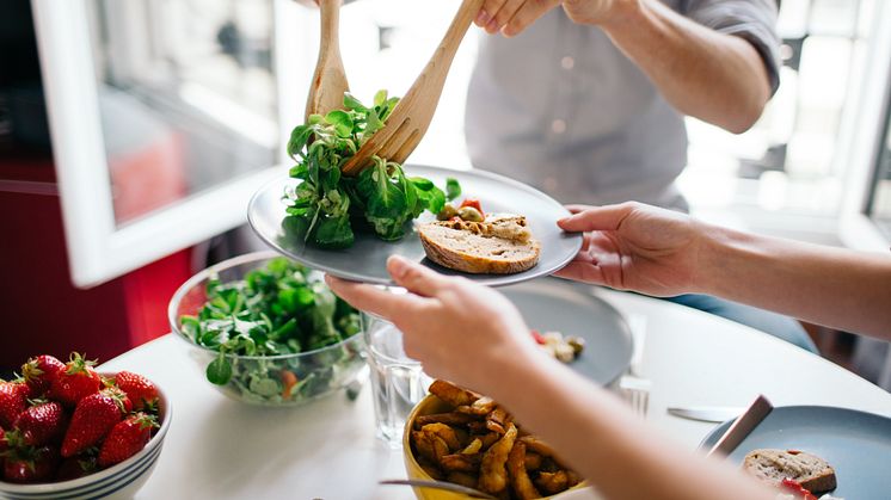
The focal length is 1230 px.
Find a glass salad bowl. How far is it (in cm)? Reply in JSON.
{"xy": [268, 331], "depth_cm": 112.4}
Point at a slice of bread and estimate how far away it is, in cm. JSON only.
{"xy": [481, 245], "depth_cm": 104.8}
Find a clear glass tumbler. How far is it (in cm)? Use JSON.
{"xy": [392, 378], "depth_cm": 108.2}
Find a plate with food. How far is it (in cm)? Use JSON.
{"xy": [403, 210], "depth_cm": 104.4}
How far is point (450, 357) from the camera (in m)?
0.860
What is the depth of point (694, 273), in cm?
115.0
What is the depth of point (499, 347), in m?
0.833
